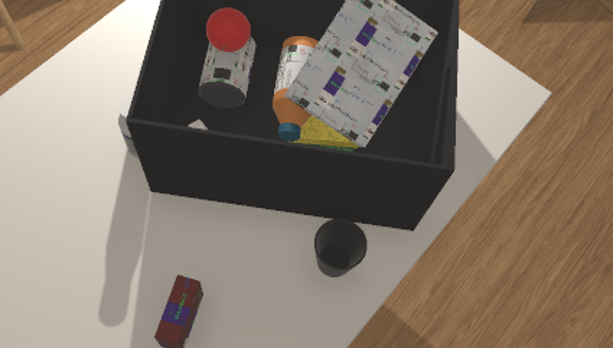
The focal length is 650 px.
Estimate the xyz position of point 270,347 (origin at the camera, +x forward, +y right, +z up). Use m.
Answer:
(0.897, -0.049, -0.237)

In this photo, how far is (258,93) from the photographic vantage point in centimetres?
105.8

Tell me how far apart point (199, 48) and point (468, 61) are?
46.0 centimetres

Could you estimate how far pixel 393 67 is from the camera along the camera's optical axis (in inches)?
33.82

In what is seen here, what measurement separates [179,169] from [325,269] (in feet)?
0.80

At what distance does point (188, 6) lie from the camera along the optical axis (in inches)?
39.98

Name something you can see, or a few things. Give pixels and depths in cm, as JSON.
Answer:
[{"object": "book", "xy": [361, 64], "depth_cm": 85.2}, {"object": "cup", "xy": [339, 247], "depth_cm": 96.0}, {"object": "box", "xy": [179, 314], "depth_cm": 83.3}, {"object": "can", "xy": [227, 75], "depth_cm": 98.1}]

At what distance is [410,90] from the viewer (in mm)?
1083

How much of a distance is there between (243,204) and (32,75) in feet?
1.34

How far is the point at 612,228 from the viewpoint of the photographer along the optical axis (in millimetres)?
1949

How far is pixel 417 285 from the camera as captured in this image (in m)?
1.83

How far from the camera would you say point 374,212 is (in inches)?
36.95

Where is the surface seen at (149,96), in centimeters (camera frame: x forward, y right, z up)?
(85.3, -20.7, 10.3)

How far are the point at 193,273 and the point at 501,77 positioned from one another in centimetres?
61.0

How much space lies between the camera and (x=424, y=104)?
3.325ft
